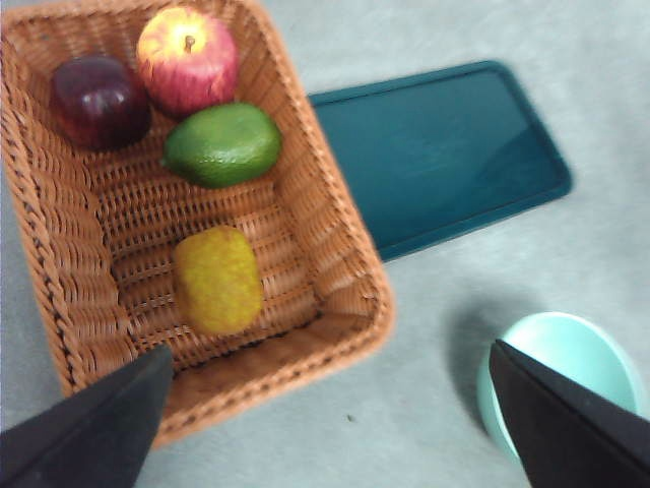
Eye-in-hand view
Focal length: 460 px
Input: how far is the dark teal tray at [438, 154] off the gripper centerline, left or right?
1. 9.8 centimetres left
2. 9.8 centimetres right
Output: 2. 9.8 centimetres right
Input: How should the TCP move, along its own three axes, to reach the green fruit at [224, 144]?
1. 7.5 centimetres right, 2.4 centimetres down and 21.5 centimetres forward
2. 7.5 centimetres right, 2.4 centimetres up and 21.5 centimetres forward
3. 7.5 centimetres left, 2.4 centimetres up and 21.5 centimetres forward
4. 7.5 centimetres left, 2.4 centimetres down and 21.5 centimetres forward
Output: 3. 7.5 centimetres left, 2.4 centimetres up and 21.5 centimetres forward
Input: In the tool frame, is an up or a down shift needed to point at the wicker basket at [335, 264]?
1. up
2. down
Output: 2. down
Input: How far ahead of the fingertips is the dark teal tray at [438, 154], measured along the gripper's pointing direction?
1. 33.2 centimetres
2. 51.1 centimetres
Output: 1. 33.2 centimetres
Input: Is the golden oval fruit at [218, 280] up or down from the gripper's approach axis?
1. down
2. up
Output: 1. down
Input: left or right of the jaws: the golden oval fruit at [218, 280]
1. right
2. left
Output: 2. left
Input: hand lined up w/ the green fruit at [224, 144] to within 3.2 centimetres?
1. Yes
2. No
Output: 2. No
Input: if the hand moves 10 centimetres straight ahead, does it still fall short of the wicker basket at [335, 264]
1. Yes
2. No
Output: 1. Yes
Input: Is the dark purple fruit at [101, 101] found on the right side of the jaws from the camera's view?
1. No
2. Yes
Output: 1. No
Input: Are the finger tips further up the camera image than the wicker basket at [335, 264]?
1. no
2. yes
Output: 1. no
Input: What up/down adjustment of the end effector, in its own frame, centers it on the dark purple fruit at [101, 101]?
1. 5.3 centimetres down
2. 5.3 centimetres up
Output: 2. 5.3 centimetres up
